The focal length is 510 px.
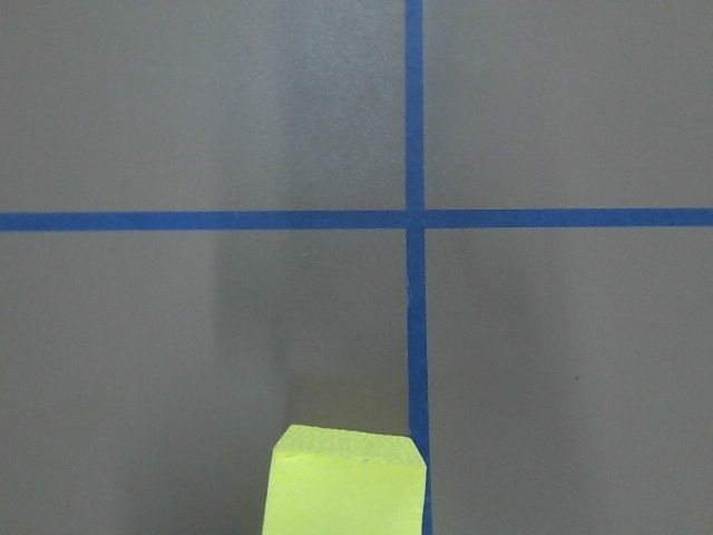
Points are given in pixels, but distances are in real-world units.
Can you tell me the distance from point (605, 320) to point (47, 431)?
0.293 metres

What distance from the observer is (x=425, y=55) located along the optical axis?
0.945 ft

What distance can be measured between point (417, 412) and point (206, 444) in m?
0.108

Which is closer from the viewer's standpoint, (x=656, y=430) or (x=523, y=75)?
(x=656, y=430)

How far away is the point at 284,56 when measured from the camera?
288 mm

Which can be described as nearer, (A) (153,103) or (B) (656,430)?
(B) (656,430)

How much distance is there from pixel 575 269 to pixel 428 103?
12.0 centimetres

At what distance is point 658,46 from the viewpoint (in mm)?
289

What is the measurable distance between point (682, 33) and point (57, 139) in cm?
35.4

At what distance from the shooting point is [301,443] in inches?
8.51

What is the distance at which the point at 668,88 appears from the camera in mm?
286

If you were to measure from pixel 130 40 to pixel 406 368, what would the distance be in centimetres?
23.7

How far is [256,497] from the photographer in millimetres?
256

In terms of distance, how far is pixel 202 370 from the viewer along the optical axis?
0.264m

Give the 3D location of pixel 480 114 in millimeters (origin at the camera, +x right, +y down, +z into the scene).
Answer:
(68, -84, 284)

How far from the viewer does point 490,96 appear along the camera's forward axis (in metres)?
0.285

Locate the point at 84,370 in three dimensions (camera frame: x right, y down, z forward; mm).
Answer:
(-140, 54, 264)

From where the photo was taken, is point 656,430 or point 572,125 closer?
point 656,430

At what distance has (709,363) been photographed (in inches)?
10.46

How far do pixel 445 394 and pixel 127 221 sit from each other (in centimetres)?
19.1

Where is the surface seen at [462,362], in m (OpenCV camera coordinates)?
(0.055, 0.050, 0.265)
